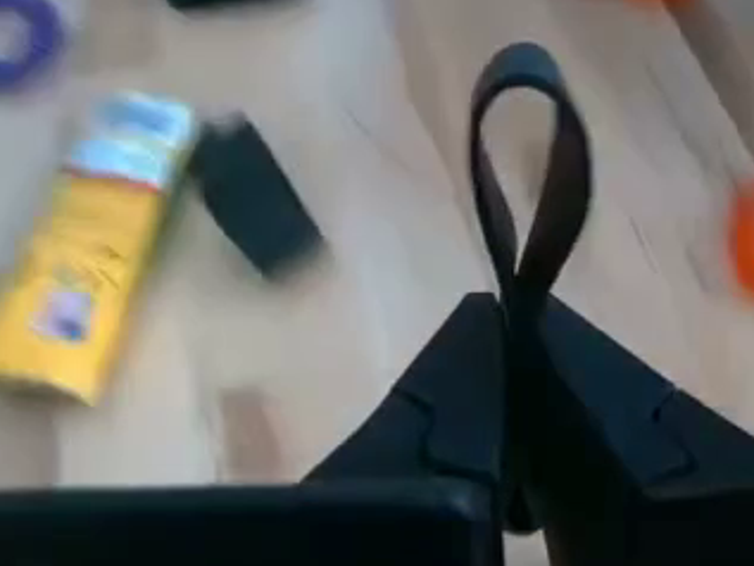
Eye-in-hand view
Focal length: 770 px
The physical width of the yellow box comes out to 0.035 metres.
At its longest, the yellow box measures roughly 0.095 metres.
